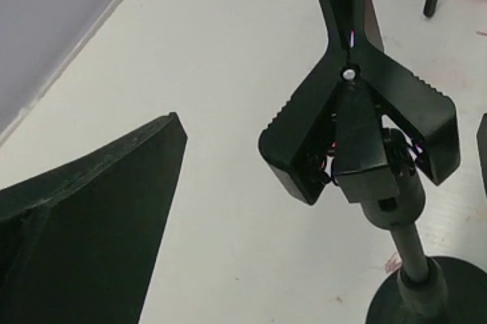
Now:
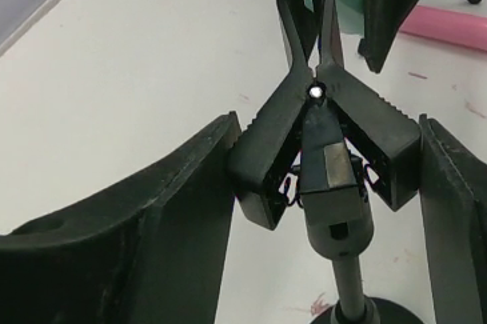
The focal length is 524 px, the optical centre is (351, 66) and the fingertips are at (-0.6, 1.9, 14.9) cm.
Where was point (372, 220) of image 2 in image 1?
[423, 191]
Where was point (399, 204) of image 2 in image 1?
[441, 178]
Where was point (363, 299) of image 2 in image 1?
[426, 262]
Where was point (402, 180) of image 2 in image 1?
[441, 156]
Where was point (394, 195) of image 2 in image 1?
[434, 170]
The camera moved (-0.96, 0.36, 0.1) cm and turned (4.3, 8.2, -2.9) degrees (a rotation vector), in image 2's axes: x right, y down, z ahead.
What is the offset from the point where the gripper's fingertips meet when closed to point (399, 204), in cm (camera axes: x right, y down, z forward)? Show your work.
Same point in image 1: (441, 178)
Lens distortion: small
Without the rotation = (441, 178) rotated by (-4.3, -8.2, 2.9) degrees = (359, 221)
Shift in x = 359 - 399 = -40 px
Pixels from centre = 359 - 351 = 8 px
Depth = (focal length · move right - pixels from centre · move ahead) / shift = (524 · (-0.96) - 8 · 0.1) / (-40) = (-503.04 - 0.8) / (-40) = -503.84 / (-40) = 12.6 cm
Right of the camera = (x - centre x) · depth / focal length = (399 - 351) · 12.6 / 524 = 1.2 cm
Down from the camera = (y - centre y) · depth / focal length = (204 - 66) · 12.6 / 524 = 3.3 cm
Offset = (right, down, depth) - fingertips = (1.2, 3.3, 12.6) - (-0.6, 1.9, 14.9) = (1.8, 1.4, -2.3) cm
If I closed now, would that point be between the fingertips? maybe
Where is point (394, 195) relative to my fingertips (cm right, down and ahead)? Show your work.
Same point in image 1: (434, 170)
Lens distortion: small
Without the rotation = (434, 170) rotated by (-4.3, -8.2, 2.9) degrees = (353, 212)
Shift in x = 353 - 394 = -41 px
Pixels from centre = 353 - 351 = 2 px
Depth = (focal length · move right - pixels from centre · move ahead) / shift = (524 · (-0.96) - 2 · 0.1) / (-41) = (-503.04 - 0.2) / (-41) = -503.24 / (-41) = 12.3 cm
Right of the camera = (x - centre x) · depth / focal length = (394 - 351) · 12.3 / 524 = 1.0 cm
Down from the camera = (y - centre y) · depth / focal length = (195 - 66) · 12.3 / 524 = 3.0 cm
Offset = (right, down, depth) - fingertips = (1.0, 3.0, 12.3) - (-0.6, 1.9, 14.9) = (1.6, 1.1, -2.6) cm
If I closed now, would that point be between the fingertips? maybe
